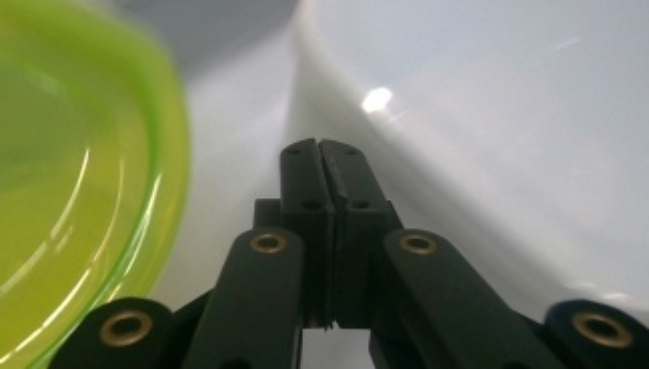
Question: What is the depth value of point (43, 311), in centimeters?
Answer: Somewhere near 10.8 centimeters.

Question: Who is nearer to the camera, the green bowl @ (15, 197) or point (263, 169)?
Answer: That would be the green bowl @ (15, 197).

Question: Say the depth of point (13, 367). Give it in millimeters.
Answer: Maybe 97 millimeters.

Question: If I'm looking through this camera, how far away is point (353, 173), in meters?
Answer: About 0.097 meters.

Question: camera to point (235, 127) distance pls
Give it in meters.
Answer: I'd estimate 0.162 meters.

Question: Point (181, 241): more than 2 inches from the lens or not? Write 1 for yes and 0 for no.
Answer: 1

